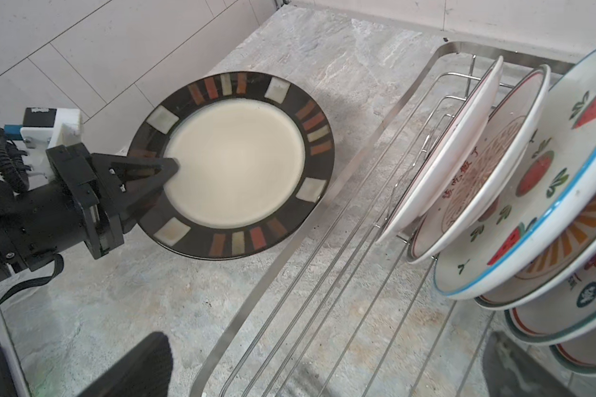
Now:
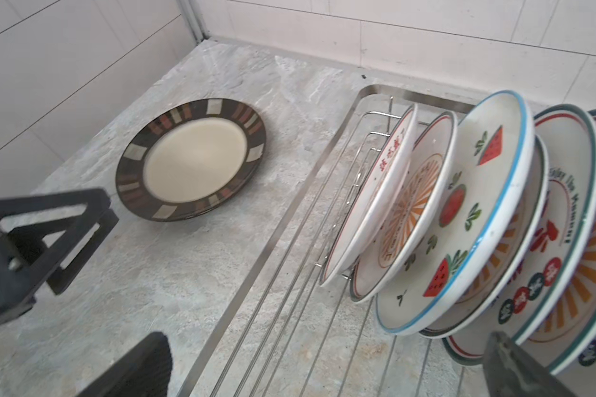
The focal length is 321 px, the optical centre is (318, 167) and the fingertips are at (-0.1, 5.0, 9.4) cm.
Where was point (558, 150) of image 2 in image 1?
out of view
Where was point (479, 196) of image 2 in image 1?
[569, 161]
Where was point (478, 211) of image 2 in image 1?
[565, 177]
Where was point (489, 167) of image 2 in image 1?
[587, 129]
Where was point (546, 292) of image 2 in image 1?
out of view
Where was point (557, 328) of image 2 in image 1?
out of view
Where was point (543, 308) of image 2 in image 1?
out of view
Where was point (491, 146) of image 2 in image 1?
[593, 106]
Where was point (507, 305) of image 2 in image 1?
[591, 288]
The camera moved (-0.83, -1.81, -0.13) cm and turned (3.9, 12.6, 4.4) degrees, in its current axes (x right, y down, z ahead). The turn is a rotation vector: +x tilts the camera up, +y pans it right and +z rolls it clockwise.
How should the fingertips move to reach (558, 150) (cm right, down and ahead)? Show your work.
In image 1: out of view, so can't triangulate
Estimated depth ~ 22.8 cm
Right of the camera = (x - centre x) * depth / focal length = (558 - 318) * 22.8 / 321 = 17.0 cm
Down from the camera = (y - centre y) * depth / focal length = (150 - 167) * 22.8 / 321 = -1.2 cm
Offset = (right, down, depth) - fingertips = (17.0, -1.2, 22.8) - (-0.1, 5.0, 9.4) = (17.1, -6.2, 13.4) cm
Between the fingers? no
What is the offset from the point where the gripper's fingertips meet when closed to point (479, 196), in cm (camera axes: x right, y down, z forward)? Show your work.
In image 1: (569, 161)
Lens distortion: small
Corrected for the turn = (569, 161) rotated by (-3.9, -12.6, -4.4) degrees = (470, 168)
Shift in y = 168 - 196 = -28 px
Pixels from centre = 168 - 167 = 1 px
Depth = (focal length * move down - pixels from centre * move ahead) / shift = (321 * (-1.81) - 1 * (-0.13)) / (-28) = (-581.01 - (-0.13)) / (-28) = -580.88 / (-28) = 20.7 cm
Right of the camera = (x - centre x) * depth / focal length = (479 - 318) * 20.7 / 321 = 10.4 cm
Down from the camera = (y - centre y) * depth / focal length = (196 - 167) * 20.7 / 321 = 1.9 cm
Offset = (right, down, depth) - fingertips = (10.4, 1.9, 20.7) - (-0.1, 5.0, 9.4) = (10.5, -3.1, 11.3) cm
Between the fingers? no
